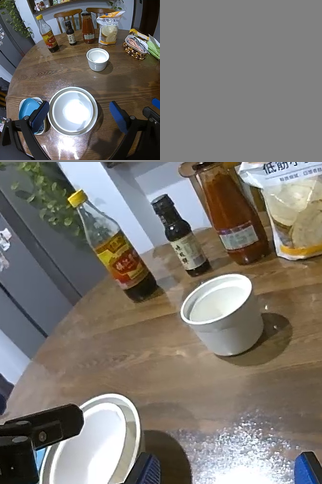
Measured from the camera, the large bowl at column 91, row 461 is 306 mm away.
Comparing the point at column 71, row 296 and the point at column 126, row 328, the smaller distance from the camera belongs to the point at column 126, row 328.
The range from the camera to the point at column 30, row 263 is 1359 mm.
By my estimate, the point at column 44, row 254 is 1368 mm from the camera.
Of the point at column 158, row 202 and the point at column 43, row 286, the camera is farther from the point at column 43, row 286.
Between the point at column 44, row 254 and the point at column 158, row 202, the distance is 1078 mm.
The distance between the lens and the point at column 162, row 353 is 410 mm.
Measured in 3D, the distance from the large bowl at column 91, row 461 to the point at column 71, row 296 is 1267 mm.
